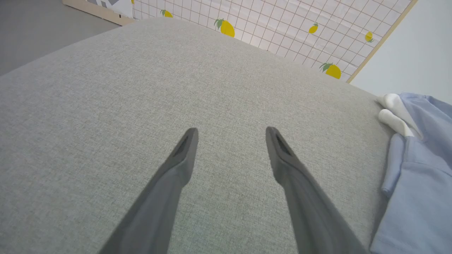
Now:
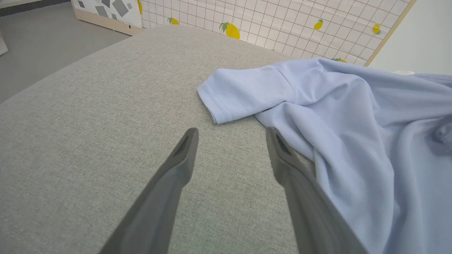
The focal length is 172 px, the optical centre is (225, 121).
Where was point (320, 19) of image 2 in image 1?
[315, 23]
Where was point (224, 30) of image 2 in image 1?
[218, 27]
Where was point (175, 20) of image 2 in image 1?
[169, 12]
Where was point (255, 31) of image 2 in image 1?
[251, 30]
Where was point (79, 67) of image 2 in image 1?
[60, 57]
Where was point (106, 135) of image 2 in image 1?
[87, 135]
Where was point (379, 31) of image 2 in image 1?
[371, 39]
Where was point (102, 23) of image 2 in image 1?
[91, 10]
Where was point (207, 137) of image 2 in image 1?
[199, 141]
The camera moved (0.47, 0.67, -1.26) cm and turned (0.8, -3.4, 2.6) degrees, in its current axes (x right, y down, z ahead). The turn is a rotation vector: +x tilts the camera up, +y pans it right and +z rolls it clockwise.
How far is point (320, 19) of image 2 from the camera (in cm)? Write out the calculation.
Match in image 1: (315, 23)
Lens distortion: small
Without the rotation = (315, 23) rotated by (-0.8, 3.4, -2.6) degrees = (323, 19)
Parallax in x = 323 − 320 = 3 px, too small to triangulate
Depth by eye ≈ 75.2 cm
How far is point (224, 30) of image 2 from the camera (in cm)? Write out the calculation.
Match in image 1: (218, 27)
Lens distortion: small
Without the rotation = (218, 27) rotated by (-0.8, 3.4, -2.6) degrees = (224, 30)
Parallax in x = 224 − 224 = 0 px, too small to triangulate
Depth by eye ≈ 90.5 cm
